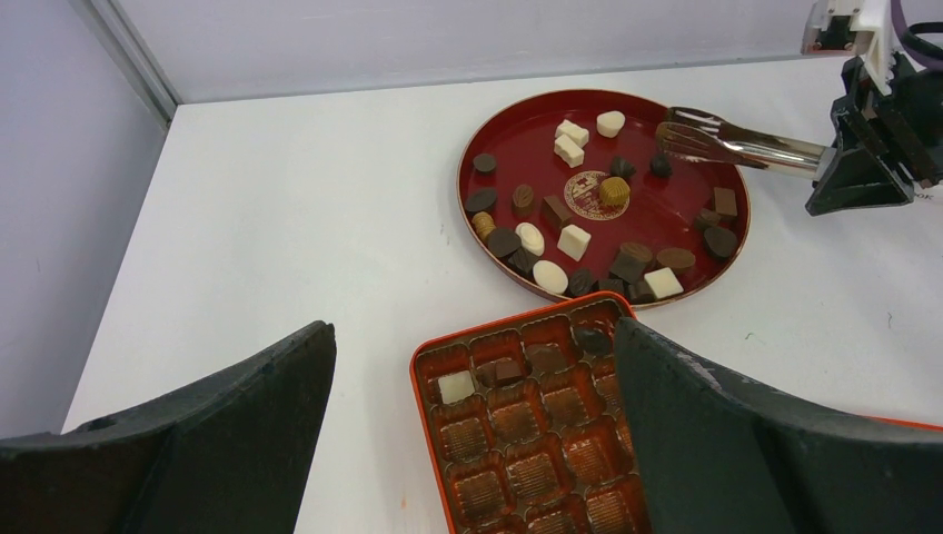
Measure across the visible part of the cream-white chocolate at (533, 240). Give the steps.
Physical size: about 3.6 cm
Edge pixels: (518, 225), (543, 250)
Size in pixels = sqrt((543 - 518)^2 + (250 - 225)^2) = 35 px
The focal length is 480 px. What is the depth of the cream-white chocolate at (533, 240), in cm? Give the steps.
Distance = focal length * physical size / size in pixels = 480 * 3.6 / 35 = 49.4 cm
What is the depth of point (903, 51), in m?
0.349
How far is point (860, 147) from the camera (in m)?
0.365
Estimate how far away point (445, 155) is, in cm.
56.3
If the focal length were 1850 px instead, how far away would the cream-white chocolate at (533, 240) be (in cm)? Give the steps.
Distance = focal length * physical size / size in pixels = 1850 * 3.6 / 35 = 190.3 cm
